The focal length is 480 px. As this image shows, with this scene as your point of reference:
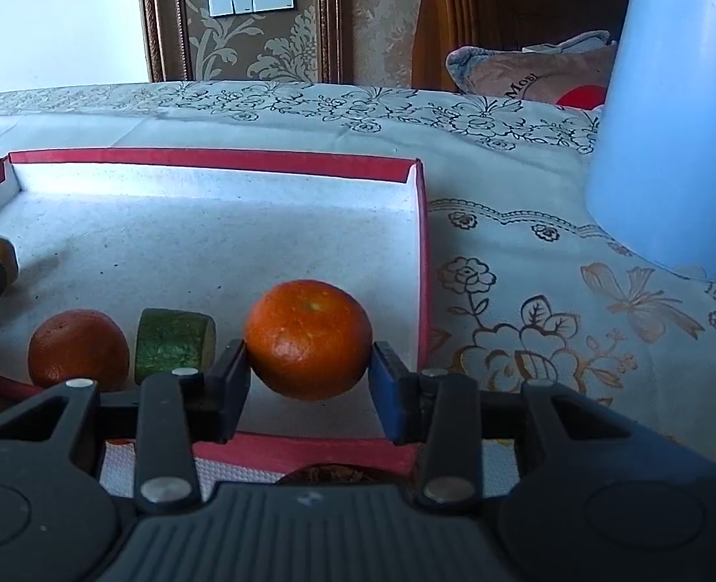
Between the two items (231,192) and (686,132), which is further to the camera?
(231,192)

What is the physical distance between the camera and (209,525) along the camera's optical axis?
0.170 ft

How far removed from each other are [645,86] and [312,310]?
0.248 metres

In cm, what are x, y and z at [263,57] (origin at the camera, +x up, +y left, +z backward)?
(47.3, 18.6, -88.7)

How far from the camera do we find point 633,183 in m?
0.264

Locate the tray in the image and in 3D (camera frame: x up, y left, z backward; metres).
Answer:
(213, 160), at (0.083, 0.092, -0.290)

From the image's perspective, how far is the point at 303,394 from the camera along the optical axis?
0.137 m

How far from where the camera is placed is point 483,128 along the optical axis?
0.428 metres

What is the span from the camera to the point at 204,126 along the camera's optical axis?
1.347ft

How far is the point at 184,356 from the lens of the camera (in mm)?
166

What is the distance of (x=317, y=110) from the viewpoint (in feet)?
1.510

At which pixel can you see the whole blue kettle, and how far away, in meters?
[702,82], 0.205 meters

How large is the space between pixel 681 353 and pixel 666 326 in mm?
21

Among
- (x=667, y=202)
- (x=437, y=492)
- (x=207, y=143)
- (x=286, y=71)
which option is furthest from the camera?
(x=286, y=71)

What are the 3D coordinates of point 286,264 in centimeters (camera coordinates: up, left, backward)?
(1.4, 3.8, -25.3)

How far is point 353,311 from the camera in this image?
144 mm

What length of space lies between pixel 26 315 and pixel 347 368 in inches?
7.38

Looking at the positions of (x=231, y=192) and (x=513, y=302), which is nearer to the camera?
(x=513, y=302)

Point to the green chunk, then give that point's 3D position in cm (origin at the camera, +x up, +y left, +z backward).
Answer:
[175,346], at (-2.1, 6.6, -16.7)

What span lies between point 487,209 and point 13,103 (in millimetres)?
669
